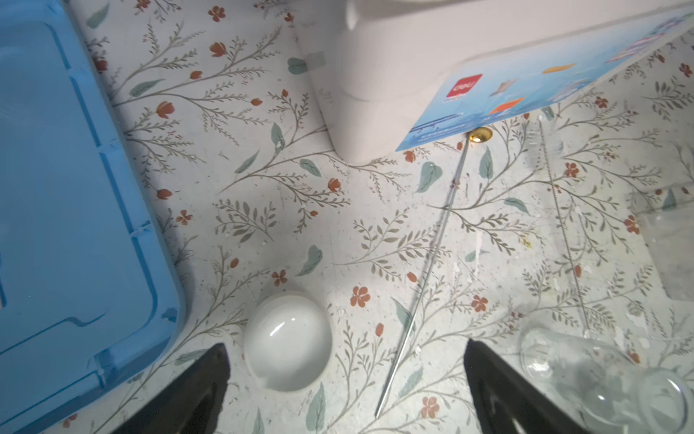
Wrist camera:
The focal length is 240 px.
Between the blue lid and the image centre, which has the larger pixel x-coordinate, the centre or the object? Format: JSON
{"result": "the centre"}
In a list sorted by decreasing x-coordinate, would an object exactly at the image centre come after or before the blue lid? Format: JSON
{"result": "before"}
